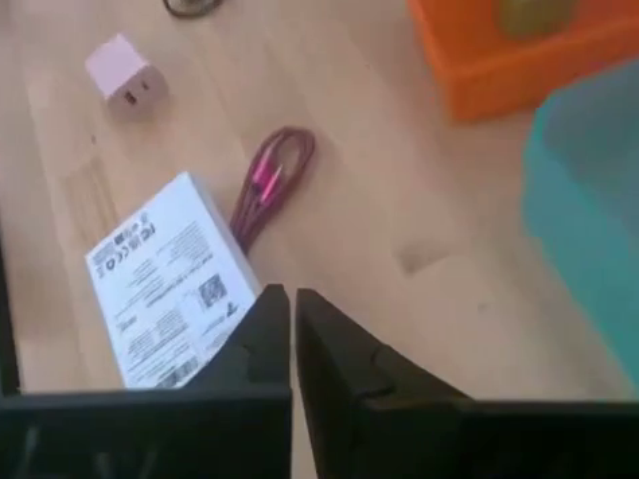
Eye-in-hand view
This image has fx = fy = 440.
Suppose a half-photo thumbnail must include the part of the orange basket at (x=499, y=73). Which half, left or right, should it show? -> right
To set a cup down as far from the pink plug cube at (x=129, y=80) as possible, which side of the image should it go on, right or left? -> right
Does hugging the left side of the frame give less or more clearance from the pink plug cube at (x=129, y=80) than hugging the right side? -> less
